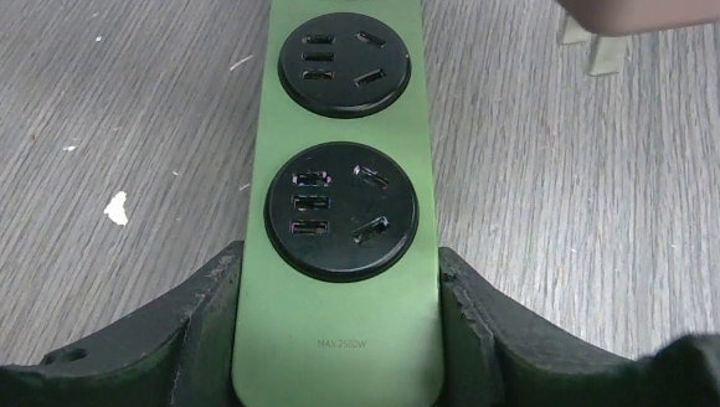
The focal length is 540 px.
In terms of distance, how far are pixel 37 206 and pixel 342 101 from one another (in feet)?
0.310

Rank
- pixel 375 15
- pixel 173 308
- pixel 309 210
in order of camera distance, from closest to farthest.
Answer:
pixel 173 308 → pixel 309 210 → pixel 375 15

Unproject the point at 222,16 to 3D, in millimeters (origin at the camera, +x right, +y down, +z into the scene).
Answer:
(-50, -68, 192)

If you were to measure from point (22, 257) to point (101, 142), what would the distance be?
4.1 centimetres

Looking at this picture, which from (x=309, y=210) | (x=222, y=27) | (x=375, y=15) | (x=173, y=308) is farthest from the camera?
(x=222, y=27)

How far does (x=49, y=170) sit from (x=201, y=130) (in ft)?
0.153

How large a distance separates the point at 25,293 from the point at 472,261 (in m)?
0.125

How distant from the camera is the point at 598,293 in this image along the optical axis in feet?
0.515

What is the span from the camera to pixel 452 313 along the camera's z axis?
11.2 centimetres

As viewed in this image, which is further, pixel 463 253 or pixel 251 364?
pixel 463 253

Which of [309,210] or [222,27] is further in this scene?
[222,27]

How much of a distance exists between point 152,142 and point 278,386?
94 millimetres

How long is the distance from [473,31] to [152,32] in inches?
4.58

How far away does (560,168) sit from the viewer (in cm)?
17.5

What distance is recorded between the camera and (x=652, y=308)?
0.156 meters

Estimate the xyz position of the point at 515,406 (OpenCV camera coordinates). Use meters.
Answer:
(0.022, 0.028, 0.076)

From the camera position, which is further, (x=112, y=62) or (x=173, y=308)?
(x=112, y=62)

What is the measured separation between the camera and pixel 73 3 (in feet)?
0.619

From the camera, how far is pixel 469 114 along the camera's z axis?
0.182 m

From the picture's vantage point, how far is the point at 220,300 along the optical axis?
4.43 inches

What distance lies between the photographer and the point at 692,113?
0.191 m

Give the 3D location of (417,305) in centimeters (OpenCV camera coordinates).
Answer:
(1.3, 2.2, 11.8)

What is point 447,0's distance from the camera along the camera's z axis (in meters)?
0.205
